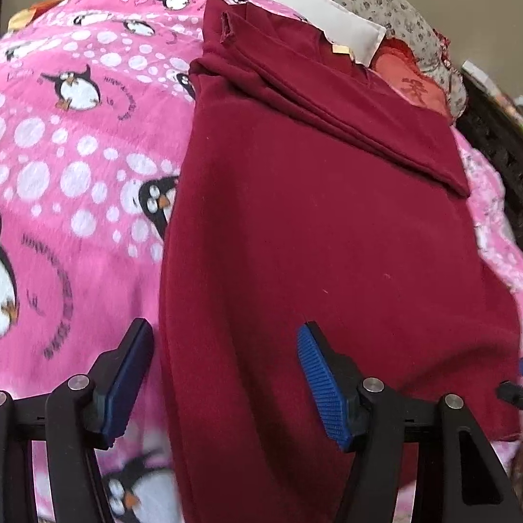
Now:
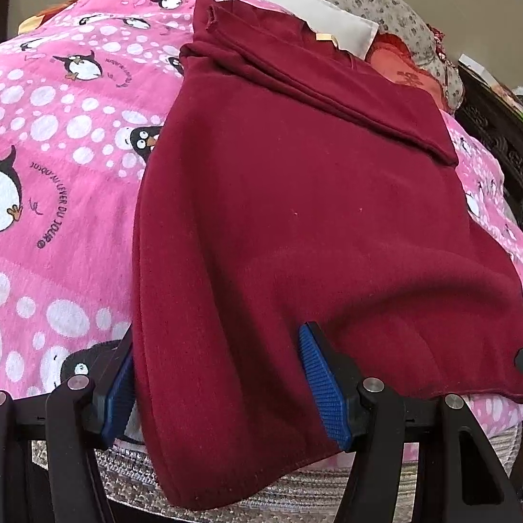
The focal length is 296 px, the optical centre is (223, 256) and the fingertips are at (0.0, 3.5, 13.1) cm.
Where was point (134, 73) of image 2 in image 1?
[138, 97]
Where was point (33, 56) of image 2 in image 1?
[17, 73]
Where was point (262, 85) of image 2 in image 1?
[282, 111]
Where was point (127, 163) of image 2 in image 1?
[138, 235]
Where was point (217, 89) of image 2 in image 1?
[236, 123]
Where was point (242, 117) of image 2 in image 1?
[264, 160]
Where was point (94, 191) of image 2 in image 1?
[103, 278]
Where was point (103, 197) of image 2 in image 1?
[114, 286]
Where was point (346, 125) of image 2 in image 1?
[368, 160]
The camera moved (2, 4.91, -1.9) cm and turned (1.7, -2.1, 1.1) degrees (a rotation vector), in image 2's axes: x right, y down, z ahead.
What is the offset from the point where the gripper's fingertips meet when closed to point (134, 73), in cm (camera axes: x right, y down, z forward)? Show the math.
Match in image 1: (138, 97)
Lens distortion: too large to triangulate
Estimated depth ≈ 20.9 cm
Right of the camera ≈ -7.6 cm
Down from the camera ≈ -15.7 cm
From the fingertips = (right, down, depth) − fingertips = (-7.6, -15.7, 20.9) − (0.0, 3.5, 13.1) = (-7.6, -19.2, 7.8) cm
Between the fingers? no
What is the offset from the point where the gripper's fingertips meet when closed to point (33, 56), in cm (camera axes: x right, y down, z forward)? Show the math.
Match in image 1: (17, 73)
Lens distortion: too large to triangulate
Estimated depth ≈ 16.8 cm
Right of the camera ≈ -16.2 cm
Down from the camera ≈ -17.0 cm
From the fingertips = (right, down, depth) − fingertips = (-16.2, -17.0, 16.8) − (0.0, 3.5, 13.1) = (-16.2, -20.5, 3.7) cm
Between the fingers? no
